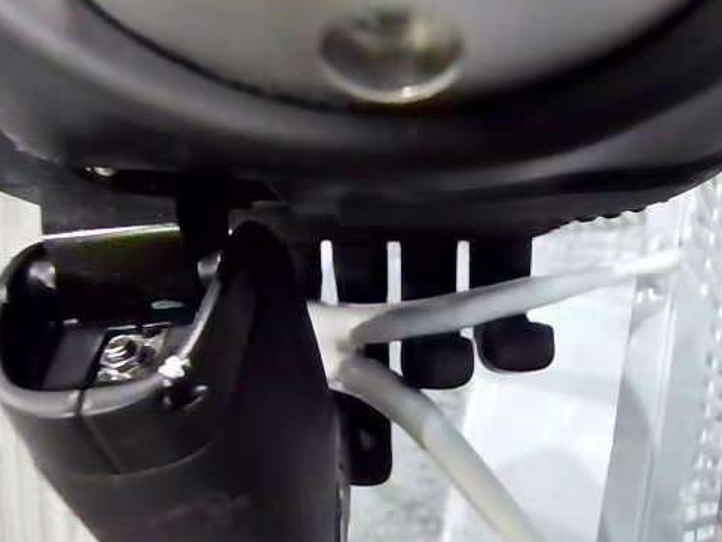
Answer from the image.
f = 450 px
Operator: Which one is more distant from the lens: the point at column 477, row 305 or the point at column 187, row 345?
A: the point at column 477, row 305
B: the point at column 187, row 345
Robot: A
Operator: Compute the depth of the point at column 443, row 204 in camera coordinates.
A: 68 mm
B: 28 mm
C: 43 mm
Robot: A
Operator: Okay, how far behind the point at column 314, row 523 does the point at column 526, row 247 sit?
A: 45 mm
B: 65 mm
C: 95 mm
D: 137 mm
Robot: A
